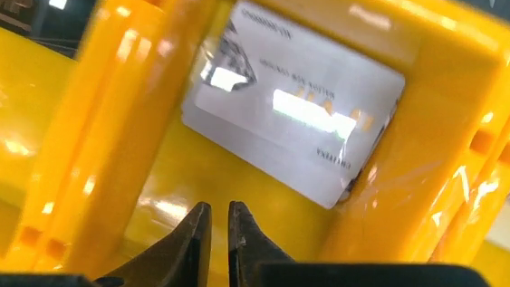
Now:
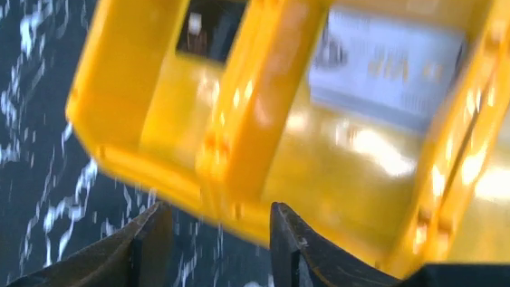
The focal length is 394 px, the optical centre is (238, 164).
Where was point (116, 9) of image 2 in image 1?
out of view
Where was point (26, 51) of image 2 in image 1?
out of view
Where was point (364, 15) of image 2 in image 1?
[284, 18]
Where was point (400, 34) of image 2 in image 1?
[329, 57]
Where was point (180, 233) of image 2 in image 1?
out of view
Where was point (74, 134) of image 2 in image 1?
out of view
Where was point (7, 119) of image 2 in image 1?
out of view
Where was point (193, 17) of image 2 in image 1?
out of view
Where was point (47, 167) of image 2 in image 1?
out of view
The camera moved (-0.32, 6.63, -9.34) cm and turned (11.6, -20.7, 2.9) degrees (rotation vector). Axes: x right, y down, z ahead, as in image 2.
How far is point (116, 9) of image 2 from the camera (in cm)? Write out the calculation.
In image 1: out of view, so can't triangulate
Depth by eye: about 27.3 cm
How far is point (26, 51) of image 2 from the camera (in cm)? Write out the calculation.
In image 1: out of view, so can't triangulate
Depth by eye: about 40.3 cm
